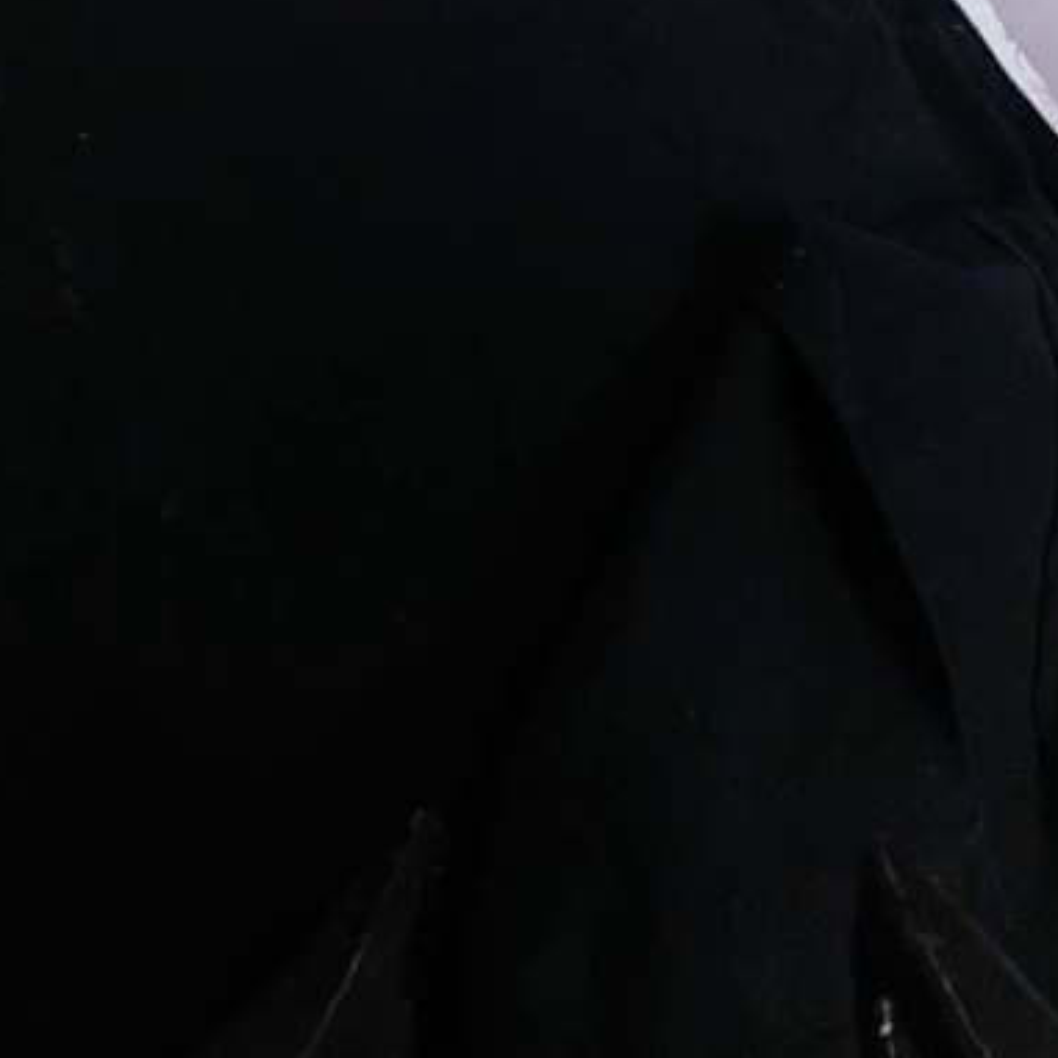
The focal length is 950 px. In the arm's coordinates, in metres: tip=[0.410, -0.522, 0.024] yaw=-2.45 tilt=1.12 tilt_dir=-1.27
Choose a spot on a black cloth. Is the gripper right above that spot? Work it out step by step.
Black cloth: pixel (437, 298)
Spot straight below the gripper: (570, 890)
Gap right in the picture ≈ -0.024 m
Gap up in the picture ≈ 0.077 m
Picture right, in the arm's axes = (cos(yaw), sin(yaw)) = (cos(-2.45), sin(-2.45)) = (-0.770, -0.638)
Picture up, in the arm's axes = (-sin(yaw), cos(yaw)) = (0.638, -0.770)
Move = gap right × picture right + gap up × picture up = -0.024 × (-0.770, -0.638) + 0.077 × (0.638, -0.770) = (0.068, -0.044) m
Goal = tip + move = (0.410, -0.522) + (0.068, -0.044) = (0.478, -0.566) m
Distance to move = √(0.068² + (-0.044)²) = 0.081 m
Lined up (within 0.02 m)? 0.081 ≥ 0.02, so no
